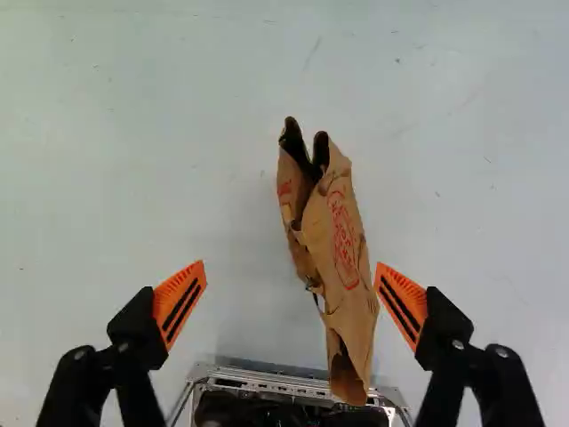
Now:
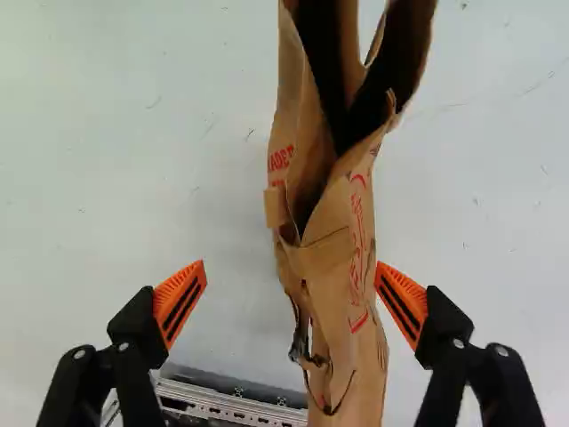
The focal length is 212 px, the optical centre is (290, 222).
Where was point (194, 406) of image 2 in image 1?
[246, 383]
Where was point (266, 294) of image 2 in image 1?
[289, 290]
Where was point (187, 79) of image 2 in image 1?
[214, 144]
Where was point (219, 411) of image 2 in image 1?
[266, 386]
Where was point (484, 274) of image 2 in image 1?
[459, 249]
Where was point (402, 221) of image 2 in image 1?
[382, 217]
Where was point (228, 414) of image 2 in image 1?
[273, 388]
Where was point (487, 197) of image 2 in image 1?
[445, 190]
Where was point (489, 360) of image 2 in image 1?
on the gripper
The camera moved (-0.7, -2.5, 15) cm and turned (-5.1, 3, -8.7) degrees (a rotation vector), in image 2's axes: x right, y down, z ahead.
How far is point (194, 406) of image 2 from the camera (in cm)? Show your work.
Match in image 1: (246, 383)
Lens distortion: small
Corrected for the turn = (246, 383) rotated by (5.1, -3, 8.7) degrees = (216, 348)
Disparity in y = 348 - 406 = -58 px
Pixels from centre = 348 - 222 = 126 px
Depth = (focal length * move down - pixels from centre * move ahead) / disparity = (212 * (-2.5) - 126 * 15) / (-58) = (-530 - 1890) / (-58) = -2420 / (-58) = 41.7 cm
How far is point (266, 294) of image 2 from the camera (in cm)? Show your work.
Match in image 1: (289, 290)
Lens distortion: small
Corrected for the turn = (289, 290) rotated by (5.1, -3, 8.7) degrees = (269, 268)
Disparity in y = 268 - 294 = -26 px
Pixels from centre = 268 - 222 = 46 px
Depth = (focal length * move down - pixels from centre * move ahead) / disparity = (212 * (-2.5) - 46 * 15) / (-26) = (-530 - 690) / (-26) = -1220 / (-26) = 46.9 cm
